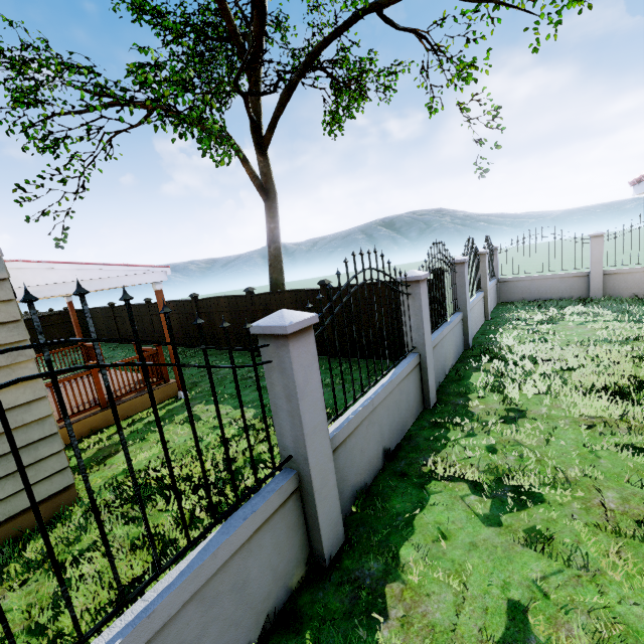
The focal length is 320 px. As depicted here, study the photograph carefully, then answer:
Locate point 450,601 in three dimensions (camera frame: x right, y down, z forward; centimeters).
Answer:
(102, 222, 256)

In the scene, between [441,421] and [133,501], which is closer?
[133,501]

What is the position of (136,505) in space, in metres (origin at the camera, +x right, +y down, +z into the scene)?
(-2.35, 2.32, 4.07)

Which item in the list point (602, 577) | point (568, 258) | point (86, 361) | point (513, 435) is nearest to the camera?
point (602, 577)

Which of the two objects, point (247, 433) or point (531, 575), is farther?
point (531, 575)

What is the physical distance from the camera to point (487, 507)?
3387 millimetres

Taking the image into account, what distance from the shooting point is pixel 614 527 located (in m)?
2.96

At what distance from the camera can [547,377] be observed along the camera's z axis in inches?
241

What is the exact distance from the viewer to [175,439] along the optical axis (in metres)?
5.76

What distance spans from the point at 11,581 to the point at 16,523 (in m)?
0.77

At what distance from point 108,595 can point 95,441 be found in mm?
4106

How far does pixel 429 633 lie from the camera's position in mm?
2365

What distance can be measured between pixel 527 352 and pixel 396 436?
14.8 ft

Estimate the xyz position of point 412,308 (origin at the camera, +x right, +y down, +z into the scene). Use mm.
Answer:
(1503, -227, 5375)

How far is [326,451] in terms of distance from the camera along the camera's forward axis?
9.86 feet

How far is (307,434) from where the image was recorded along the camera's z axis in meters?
2.78

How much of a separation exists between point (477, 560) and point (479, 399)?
3.23m

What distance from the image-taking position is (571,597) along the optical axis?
2461mm

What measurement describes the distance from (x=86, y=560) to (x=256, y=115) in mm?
10900

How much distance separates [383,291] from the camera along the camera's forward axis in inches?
315

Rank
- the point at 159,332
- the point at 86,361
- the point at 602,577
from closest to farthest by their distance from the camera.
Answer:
the point at 602,577 < the point at 86,361 < the point at 159,332

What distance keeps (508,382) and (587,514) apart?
3.00 meters

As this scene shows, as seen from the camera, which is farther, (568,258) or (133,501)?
(568,258)
